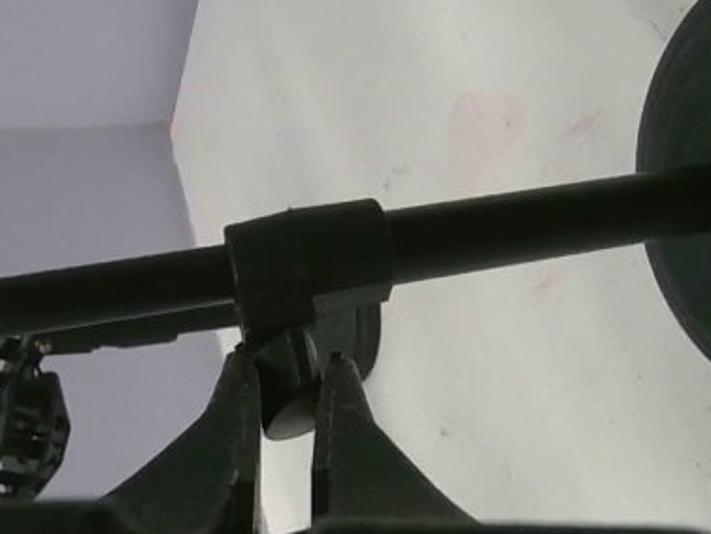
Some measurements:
### Estimate, in the real 3D scene, the distance from point column 329, row 268 to point column 647, row 219. No need to be exact.
7 cm

### Which of point column 95, row 297 or point column 376, row 502 is the shorter distance from the camera?
point column 376, row 502

### Q: distance between point column 391, row 199 and point column 95, row 297? No need to be exact.
27 cm

### Could you check which is nearer to the camera, point column 391, row 199 or point column 647, row 219?
point column 647, row 219

### Compute the norm of the vector from point column 464, row 195 to point column 312, row 425. No need to be exact.
22 cm

